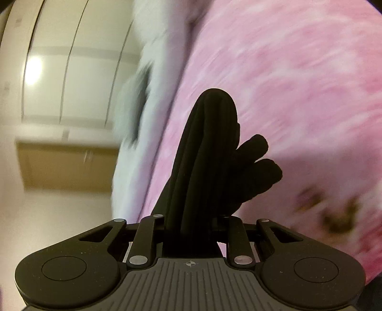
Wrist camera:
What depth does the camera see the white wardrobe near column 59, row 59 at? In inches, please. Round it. About 52 inches.
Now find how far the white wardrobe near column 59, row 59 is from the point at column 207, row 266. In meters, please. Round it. About 2.32 meters.
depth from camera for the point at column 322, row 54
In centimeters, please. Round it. About 20 centimeters.
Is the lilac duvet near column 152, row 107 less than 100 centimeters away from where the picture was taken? Yes.
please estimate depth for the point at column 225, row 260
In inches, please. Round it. About 2 inches.
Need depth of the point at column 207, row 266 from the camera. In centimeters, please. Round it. About 5 centimeters.
